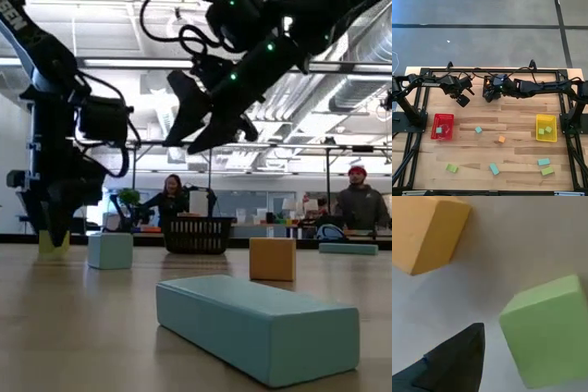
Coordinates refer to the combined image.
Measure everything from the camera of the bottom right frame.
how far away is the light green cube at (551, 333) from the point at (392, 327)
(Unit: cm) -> 9.3 centimeters.
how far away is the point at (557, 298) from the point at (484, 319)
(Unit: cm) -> 5.2 centimeters.
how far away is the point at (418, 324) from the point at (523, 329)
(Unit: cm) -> 6.9 centimeters.
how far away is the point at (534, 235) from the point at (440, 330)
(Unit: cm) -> 6.7 centimeters.
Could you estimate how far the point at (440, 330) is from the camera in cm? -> 13.8 centimeters.
